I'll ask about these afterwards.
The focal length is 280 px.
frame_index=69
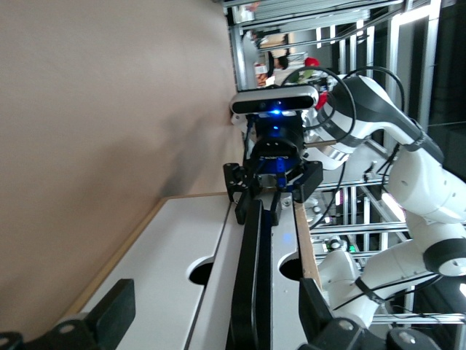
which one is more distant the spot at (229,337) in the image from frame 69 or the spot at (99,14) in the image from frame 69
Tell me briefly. The spot at (99,14) in the image from frame 69 sits farther back.
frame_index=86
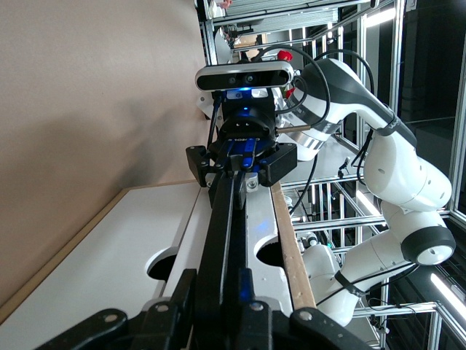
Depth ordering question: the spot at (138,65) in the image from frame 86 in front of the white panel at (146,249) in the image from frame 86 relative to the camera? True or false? false
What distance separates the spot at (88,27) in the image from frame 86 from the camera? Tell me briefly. Estimated at 344mm.
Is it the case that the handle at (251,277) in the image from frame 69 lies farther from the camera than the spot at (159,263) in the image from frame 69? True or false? false
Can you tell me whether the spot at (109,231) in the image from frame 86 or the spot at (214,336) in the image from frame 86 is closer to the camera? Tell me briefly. Going with the spot at (214,336) in the image from frame 86.
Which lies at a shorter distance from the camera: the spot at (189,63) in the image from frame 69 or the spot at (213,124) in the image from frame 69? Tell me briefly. The spot at (189,63) in the image from frame 69, I think.
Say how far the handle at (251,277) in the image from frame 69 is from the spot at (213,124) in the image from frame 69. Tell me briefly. Close to 697mm.
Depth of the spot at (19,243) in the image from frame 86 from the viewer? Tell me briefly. I'd say 215mm.
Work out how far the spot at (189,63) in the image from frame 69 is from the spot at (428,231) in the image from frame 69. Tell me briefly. Roughly 660mm.
